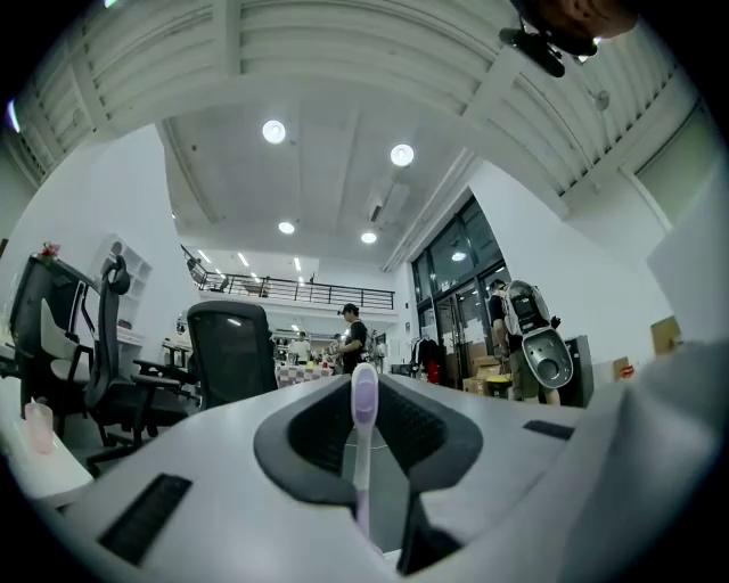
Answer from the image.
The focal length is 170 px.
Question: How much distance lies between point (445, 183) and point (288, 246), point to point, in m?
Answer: 6.688 m.

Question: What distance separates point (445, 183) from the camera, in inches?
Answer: 161.9 in.

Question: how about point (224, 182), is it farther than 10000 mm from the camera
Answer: Nope.

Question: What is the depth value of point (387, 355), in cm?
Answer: 663.9 cm.

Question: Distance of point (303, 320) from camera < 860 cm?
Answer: Yep.

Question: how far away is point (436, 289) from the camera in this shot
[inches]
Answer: 211.8 in.

